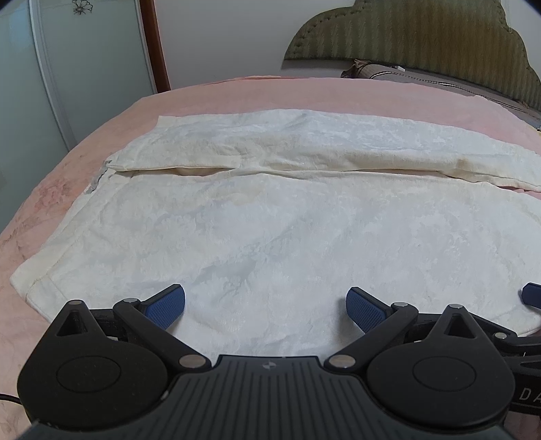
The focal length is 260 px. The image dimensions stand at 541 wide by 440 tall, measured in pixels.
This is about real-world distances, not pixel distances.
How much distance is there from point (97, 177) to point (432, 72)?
161.7cm

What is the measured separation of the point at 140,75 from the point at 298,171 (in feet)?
4.559

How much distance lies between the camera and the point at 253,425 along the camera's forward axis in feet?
0.129

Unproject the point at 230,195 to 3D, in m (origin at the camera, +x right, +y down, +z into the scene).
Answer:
(-0.039, -0.024, 0.245)

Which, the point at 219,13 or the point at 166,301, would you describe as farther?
the point at 219,13

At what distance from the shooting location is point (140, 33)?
3.399ft

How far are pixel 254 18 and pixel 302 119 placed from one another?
3.887 feet

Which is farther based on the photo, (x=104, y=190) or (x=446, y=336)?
(x=104, y=190)

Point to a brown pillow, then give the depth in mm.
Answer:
(391, 72), 956 mm

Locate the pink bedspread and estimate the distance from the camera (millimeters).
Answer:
(237, 94), 533 millimeters

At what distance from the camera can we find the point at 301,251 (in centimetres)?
18.9

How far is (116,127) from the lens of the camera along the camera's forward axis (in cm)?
46.5

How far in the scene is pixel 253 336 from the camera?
142 millimetres

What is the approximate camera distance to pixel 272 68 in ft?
4.180

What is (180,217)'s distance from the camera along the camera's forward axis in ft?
0.750

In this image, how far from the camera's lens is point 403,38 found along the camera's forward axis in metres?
0.992

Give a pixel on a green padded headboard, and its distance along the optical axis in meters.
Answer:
(425, 36), 0.944 meters

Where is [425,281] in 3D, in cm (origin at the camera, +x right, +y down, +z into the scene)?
(11.3, 4.3, 15.8)

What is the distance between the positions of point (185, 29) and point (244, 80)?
97.4cm

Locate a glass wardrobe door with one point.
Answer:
(66, 66)

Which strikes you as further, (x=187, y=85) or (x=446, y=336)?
(x=187, y=85)
